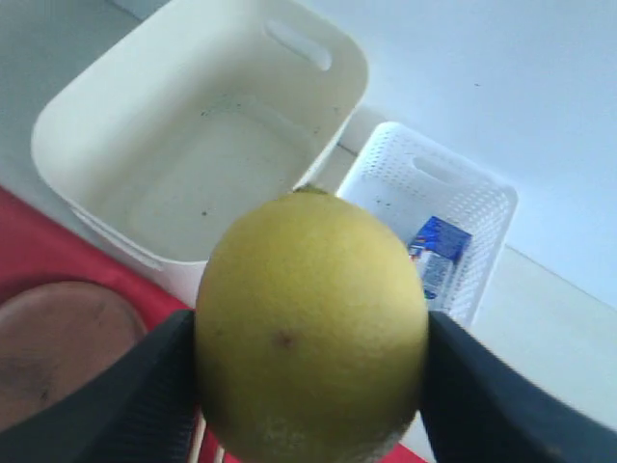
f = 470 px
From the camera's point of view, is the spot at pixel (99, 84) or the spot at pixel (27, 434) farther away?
Probably the spot at pixel (99, 84).
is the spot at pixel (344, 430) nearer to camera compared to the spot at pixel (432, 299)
Yes.
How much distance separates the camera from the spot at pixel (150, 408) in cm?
It's about 8.5 cm away.
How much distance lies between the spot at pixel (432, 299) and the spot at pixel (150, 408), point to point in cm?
It's about 36.6 cm.
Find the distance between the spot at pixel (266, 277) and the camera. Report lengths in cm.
9.6 cm.
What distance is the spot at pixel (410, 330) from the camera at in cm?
Somewhere near 9.9 cm.
